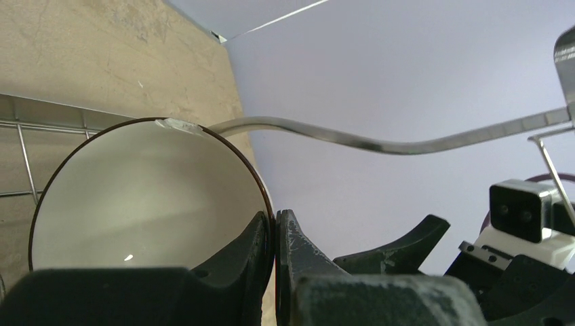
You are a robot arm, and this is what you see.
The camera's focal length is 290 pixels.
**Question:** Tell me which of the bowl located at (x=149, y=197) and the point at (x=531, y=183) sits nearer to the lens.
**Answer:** The bowl located at (x=149, y=197)

